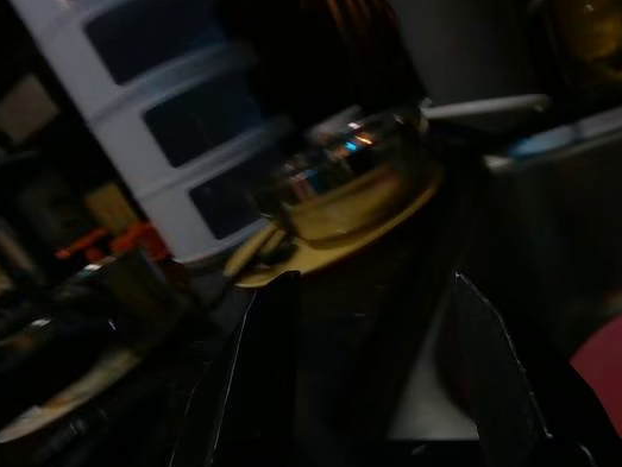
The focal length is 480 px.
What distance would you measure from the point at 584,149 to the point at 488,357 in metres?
0.43

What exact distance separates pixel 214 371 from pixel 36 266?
2.796 ft

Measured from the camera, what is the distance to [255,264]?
0.44 m

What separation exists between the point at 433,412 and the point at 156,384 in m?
0.22

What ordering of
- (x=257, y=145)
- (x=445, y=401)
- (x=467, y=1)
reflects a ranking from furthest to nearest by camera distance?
1. (x=257, y=145)
2. (x=467, y=1)
3. (x=445, y=401)

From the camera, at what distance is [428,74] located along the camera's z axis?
1.625 ft

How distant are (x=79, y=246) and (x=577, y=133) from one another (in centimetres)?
73.4

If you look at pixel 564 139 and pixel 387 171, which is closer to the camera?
pixel 387 171

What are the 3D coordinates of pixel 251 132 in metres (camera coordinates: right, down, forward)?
(-0.070, -0.121, 0.574)

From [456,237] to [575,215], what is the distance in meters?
0.17

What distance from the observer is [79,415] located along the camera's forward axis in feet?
1.17

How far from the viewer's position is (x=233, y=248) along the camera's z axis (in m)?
0.58

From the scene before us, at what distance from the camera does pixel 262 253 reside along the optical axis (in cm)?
44.5

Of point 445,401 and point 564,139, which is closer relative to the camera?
point 445,401

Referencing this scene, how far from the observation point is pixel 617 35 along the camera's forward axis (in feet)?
1.51

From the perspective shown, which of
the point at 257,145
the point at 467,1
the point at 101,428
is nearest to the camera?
the point at 101,428

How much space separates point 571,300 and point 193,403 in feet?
1.64

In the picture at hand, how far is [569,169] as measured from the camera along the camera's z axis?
45.3 cm

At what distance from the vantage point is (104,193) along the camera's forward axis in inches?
34.41

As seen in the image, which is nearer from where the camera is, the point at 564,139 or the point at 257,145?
the point at 564,139

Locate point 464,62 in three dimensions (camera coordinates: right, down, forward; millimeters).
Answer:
(153, -171, 468)

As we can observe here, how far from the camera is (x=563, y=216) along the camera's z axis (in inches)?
18.15

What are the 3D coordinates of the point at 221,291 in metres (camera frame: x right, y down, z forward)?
(-0.086, 0.055, 0.474)
